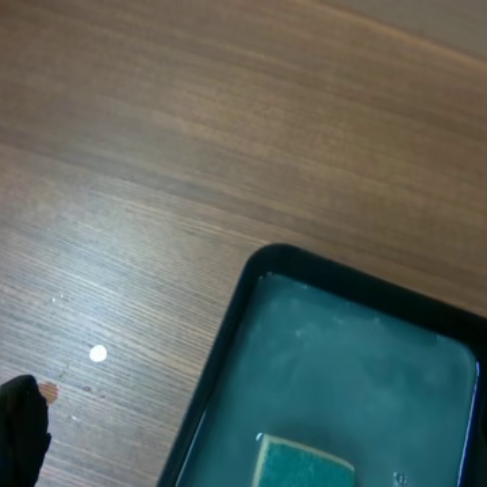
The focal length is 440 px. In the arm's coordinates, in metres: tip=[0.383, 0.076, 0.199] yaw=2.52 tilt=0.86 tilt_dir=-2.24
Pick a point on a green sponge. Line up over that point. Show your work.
Green sponge: pixel (295, 466)
Going straight down, the gripper lands at: (241, 420)
Offset right in the picture ≈ 0.032 m
Offset up in the picture ≈ -0.025 m
Picture right, in the arm's axes = (cos(yaw), sin(yaw)) = (cos(2.52), sin(2.52)) = (-0.813, 0.582)
Picture up, in the arm's axes = (-sin(yaw), cos(yaw)) = (-0.582, -0.813)
Move = offset right × picture right + offset up × picture up = 0.032 × (-0.813, 0.582) + (-0.025) × (-0.582, -0.813) = (-0.011, 0.039) m
Target = tip + move = (0.383, 0.076) + (-0.011, 0.039) = (0.372, 0.115) m
Distance to move = √((-0.011)² + 0.039²) = 0.041 m
Lined up before moving (within 0.02 m)? 0.041 ≥ 0.02, so no
